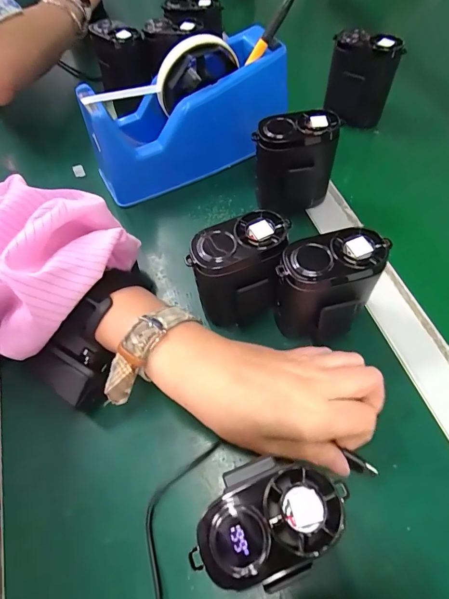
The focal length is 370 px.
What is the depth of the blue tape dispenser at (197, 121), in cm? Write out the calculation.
Opposite edges: (91, 144), (286, 78)
True size ≈ 20.2 cm
Apparent size = √((286 − 91)² + (144 − 78)²) = 206 px
Depth = focal length × true size / apparent size = 370 × 20.2 / 206 = 36.3 cm
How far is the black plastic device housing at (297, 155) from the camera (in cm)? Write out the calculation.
Opposite edges: (289, 112), (289, 215)
True size ≈ 9.2 cm
Apparent size = 215 − 112 = 103 px
Depth = focal length × true size / apparent size = 370 × 9.2 / 103 = 33.0 cm
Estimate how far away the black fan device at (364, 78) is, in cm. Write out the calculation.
Opposite edges: (379, 34), (360, 129)
True size ≈ 10.5 cm
Apparent size = √((379 − 360)² + (129 − 34)²) = 97 px
Depth = focal length × true size / apparent size = 370 × 10.5 / 97 = 40.1 cm
